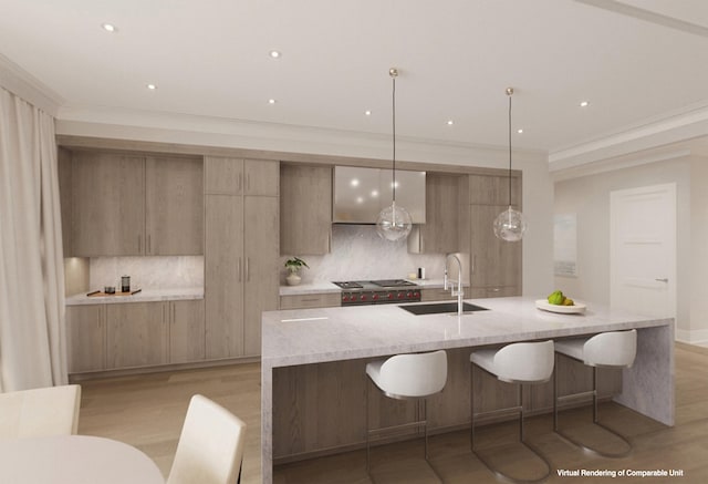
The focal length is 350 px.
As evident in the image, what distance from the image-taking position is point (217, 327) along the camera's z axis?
154 inches

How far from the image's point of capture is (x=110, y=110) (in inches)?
138

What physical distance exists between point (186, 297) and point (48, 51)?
2.38 meters

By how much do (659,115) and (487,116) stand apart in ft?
5.76

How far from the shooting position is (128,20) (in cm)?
207

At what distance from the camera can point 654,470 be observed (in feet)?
6.98

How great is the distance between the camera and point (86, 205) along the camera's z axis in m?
3.74

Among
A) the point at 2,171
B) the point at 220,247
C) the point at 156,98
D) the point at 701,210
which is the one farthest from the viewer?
the point at 701,210

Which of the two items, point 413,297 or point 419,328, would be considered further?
point 413,297

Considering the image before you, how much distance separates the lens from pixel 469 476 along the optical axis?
2.10m

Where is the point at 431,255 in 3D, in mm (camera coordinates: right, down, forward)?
(1163, 198, 5230)

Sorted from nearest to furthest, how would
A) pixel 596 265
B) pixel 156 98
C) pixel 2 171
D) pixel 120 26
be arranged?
pixel 120 26 < pixel 2 171 < pixel 156 98 < pixel 596 265

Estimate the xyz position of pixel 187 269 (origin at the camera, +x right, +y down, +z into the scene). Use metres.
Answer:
(-2.05, 0.34, 4.32)

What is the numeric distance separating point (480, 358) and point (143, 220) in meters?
3.72

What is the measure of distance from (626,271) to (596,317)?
3.77m

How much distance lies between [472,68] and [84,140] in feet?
12.2

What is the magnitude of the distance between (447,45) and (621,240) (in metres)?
5.03

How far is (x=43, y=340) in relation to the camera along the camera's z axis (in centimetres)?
295

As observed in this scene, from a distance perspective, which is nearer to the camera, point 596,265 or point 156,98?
point 156,98

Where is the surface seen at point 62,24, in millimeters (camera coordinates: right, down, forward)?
(-1767, -1314, 2125)

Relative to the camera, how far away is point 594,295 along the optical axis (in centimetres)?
608

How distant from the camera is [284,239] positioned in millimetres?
4359

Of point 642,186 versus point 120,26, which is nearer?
point 120,26
